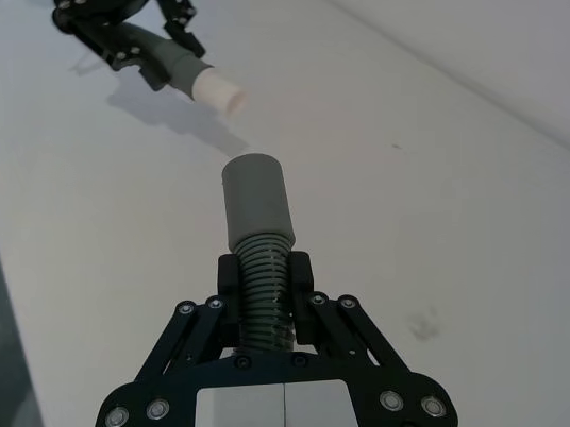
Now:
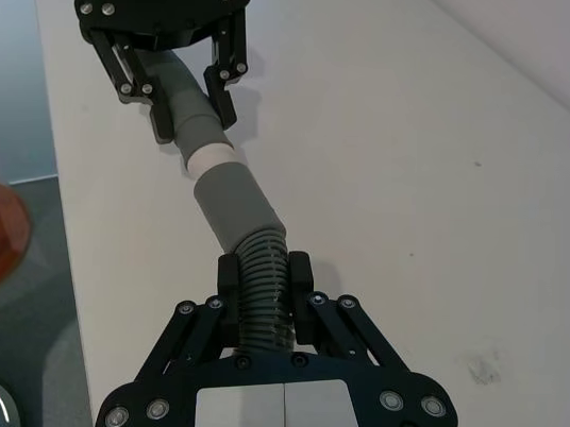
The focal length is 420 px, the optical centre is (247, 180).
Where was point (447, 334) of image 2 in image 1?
[385, 300]
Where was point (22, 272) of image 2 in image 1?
out of view
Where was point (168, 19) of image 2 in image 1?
moved
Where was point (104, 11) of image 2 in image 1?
moved
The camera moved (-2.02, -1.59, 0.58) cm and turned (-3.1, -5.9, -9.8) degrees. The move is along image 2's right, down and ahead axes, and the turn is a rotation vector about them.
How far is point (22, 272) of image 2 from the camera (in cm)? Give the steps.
Same point in image 1: out of view, so can't triangulate
Depth ≈ 96.1 cm
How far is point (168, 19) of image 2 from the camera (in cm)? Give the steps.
Same point in image 1: it moved, so can't triangulate
Depth ≈ 20.4 cm
